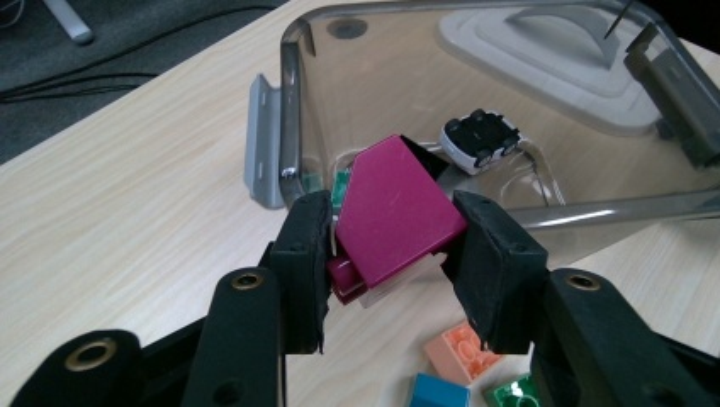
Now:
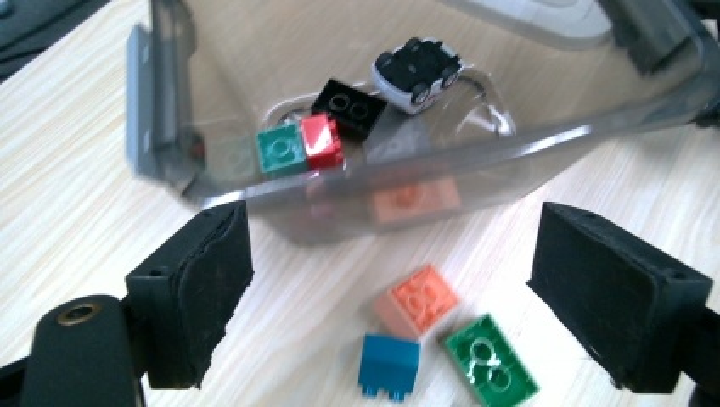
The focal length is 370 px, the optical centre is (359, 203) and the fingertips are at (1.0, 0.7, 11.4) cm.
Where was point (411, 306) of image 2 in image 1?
[462, 351]
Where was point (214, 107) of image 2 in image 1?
[309, 146]
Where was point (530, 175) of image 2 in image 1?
[576, 245]
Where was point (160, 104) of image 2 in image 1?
[284, 140]
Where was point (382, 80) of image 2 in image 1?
[451, 142]
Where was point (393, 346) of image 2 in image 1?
[444, 388]
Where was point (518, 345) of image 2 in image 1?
out of view
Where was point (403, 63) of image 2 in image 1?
[469, 130]
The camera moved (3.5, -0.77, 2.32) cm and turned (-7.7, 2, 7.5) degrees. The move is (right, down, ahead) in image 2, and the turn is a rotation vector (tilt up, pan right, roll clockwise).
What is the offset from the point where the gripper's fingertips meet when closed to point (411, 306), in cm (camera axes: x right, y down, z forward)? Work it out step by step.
Match in image 1: (462, 351)
Lens distortion: small
With the camera's turn undone = (462, 351) rotated by (7.7, -2, -7.5) degrees = (459, 282)
Disparity in x = 459 − 411 = 48 px
Pixels from centre = 459 − 359 = 100 px
Depth = (focal length × move right − pixels from centre × move ahead) ÷ disparity = (370 × 3.5 − 100 × 2.32) ÷ 48 = (1295 − 232) ÷ 48 = 1063 ÷ 48 = 22.1 cm
Right of the camera = (x − centre x) × depth ÷ focal length = (411 − 359) × 22.1 ÷ 370 = 3.1 cm
Down from the camera = (y − centre y) × depth ÷ focal length = (306 − 203) × 22.1 ÷ 370 = 6.2 cm
From the fingertips = (right, down, depth) − fingertips = (3.1, 6.2, 22.1) − (1.0, 0.7, 11.4) = (2.1, 5.5, 10.7) cm
If I closed now, would that point be between the fingertips? no
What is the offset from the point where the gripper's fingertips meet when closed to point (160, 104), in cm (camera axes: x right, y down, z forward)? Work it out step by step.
Match in image 1: (284, 140)
Lens distortion: small
With the camera's turn undone = (284, 140) rotated by (7.7, -2, -7.5) degrees = (257, 98)
Disparity in x = 257 − 160 = 97 px
Pixels from centre = 257 − 359 = -102 px
Depth = (focal length × move right − pixels from centre × move ahead) ÷ disparity = (370 × 3.5 − (-102) × 2.32) ÷ 97 = (1295 − (-236.64)) ÷ 97 = 1531.64 ÷ 97 = 15.8 cm
Right of the camera = (x − centre x) × depth ÷ focal length = (160 − 359) × 15.8 ÷ 370 = -8.5 cm
Down from the camera = (y − centre y) × depth ÷ focal length = (104 − 203) × 15.8 ÷ 370 = -4.2 cm
From the fingertips = (right, down, depth) − fingertips = (-8.5, -4.2, 15.8) − (1.0, 0.7, 11.4) = (-9.5, -4.9, 4.4) cm
If I closed now, would that point be between the fingertips? no
